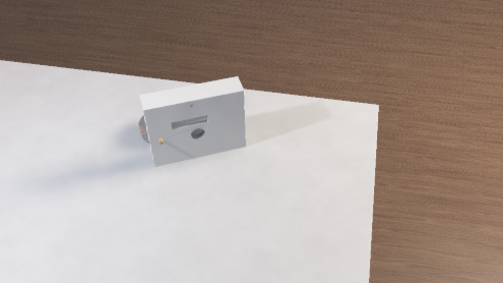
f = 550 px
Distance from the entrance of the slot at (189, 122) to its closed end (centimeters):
0.8
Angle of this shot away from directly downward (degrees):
46
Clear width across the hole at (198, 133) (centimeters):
2.8
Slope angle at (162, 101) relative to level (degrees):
2
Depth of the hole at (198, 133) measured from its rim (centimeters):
1.4
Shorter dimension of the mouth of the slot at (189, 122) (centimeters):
1.9
